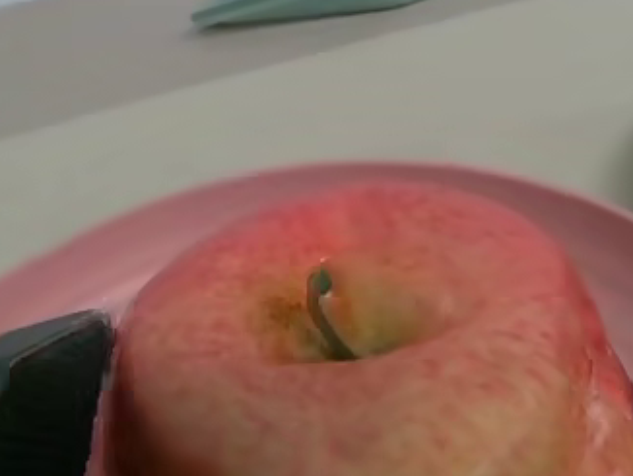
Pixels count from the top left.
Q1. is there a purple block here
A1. Nope

Q2. Is it pixel (579, 140) or pixel (55, 183) that's closer to the camera?
A2. Pixel (579, 140)

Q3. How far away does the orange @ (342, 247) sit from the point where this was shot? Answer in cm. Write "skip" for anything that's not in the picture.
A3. skip

Q4. Can the camera see the pink-red apple right now?
A4. Yep

